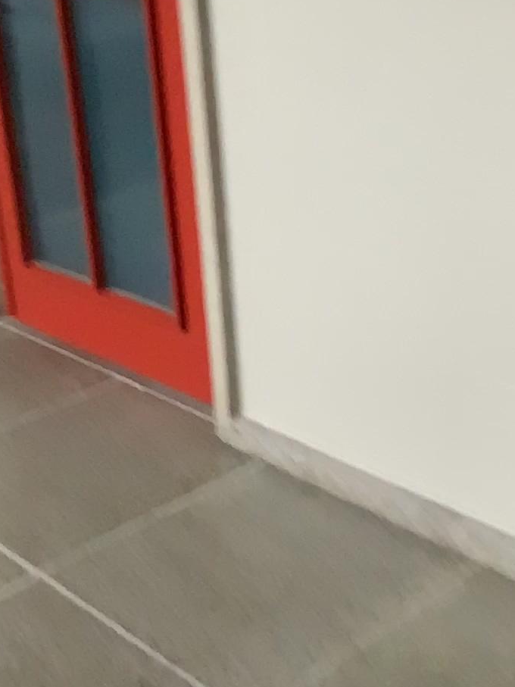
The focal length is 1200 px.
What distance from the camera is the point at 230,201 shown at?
2.84 metres

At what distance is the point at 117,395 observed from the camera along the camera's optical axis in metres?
3.40

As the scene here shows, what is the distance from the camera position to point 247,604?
245 cm

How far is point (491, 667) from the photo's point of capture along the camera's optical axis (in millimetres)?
2214

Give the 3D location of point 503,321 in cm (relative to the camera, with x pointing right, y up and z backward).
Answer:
(48, 4, -231)

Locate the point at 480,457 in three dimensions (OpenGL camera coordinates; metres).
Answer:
(0.46, -0.24, -2.48)

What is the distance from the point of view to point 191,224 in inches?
117

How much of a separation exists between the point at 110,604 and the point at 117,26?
1453 mm

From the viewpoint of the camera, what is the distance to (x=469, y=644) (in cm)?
228

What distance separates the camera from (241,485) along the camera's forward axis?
9.49ft

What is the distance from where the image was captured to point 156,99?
2937mm

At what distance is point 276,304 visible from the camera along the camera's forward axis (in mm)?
2843

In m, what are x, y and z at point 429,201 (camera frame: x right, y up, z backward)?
(0.34, 0.28, -2.36)
